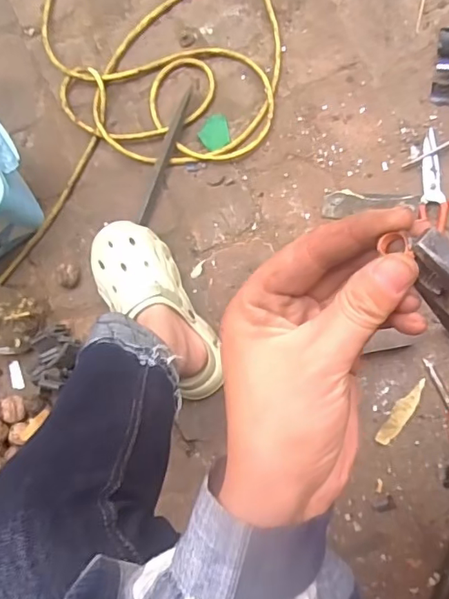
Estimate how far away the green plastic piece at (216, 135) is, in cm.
75.8
